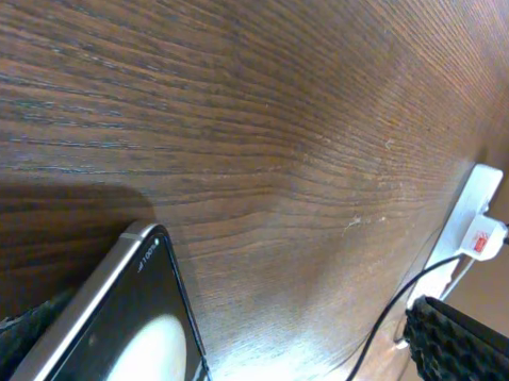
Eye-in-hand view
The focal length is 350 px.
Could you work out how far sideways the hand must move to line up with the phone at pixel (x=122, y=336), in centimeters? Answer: Left by 3.4 cm
